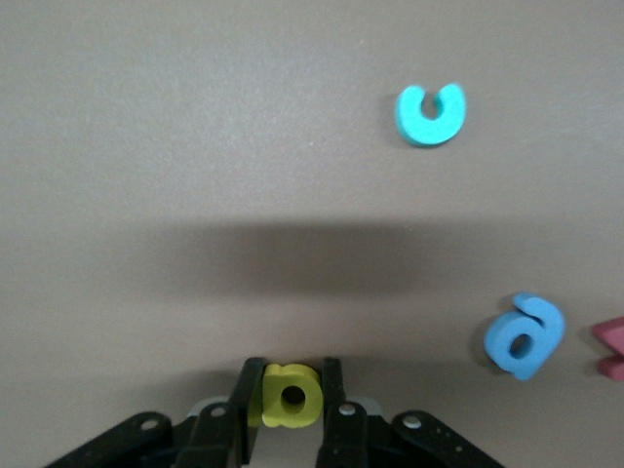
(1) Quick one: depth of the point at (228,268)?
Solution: Estimated at 152 mm.
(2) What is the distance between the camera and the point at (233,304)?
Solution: Estimated at 154 mm.
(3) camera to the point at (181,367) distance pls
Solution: I'd say 156 mm.
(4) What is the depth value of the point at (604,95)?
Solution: 150 mm, roughly.
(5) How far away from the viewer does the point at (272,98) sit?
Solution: It's roughly 144 mm from the lens.
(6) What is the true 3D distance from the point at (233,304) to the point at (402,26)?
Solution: My estimate is 127 mm.
